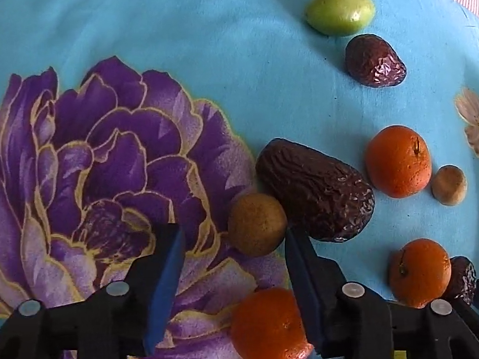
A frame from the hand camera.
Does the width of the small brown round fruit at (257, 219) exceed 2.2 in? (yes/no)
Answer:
No.
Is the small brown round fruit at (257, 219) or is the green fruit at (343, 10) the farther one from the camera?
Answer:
The green fruit is further.
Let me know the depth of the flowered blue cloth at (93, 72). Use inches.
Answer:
It's 5.6 in away.
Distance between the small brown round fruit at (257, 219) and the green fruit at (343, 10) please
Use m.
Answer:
Looks like 0.144 m.
